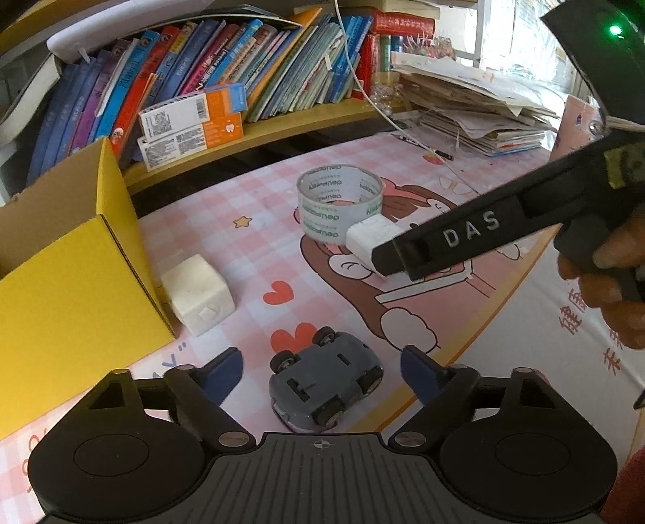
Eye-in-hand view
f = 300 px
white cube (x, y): (x=198, y=294)
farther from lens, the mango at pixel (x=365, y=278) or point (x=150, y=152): No mango in this image.
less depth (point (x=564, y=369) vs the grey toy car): The grey toy car.
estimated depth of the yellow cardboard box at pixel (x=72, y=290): 131 mm.
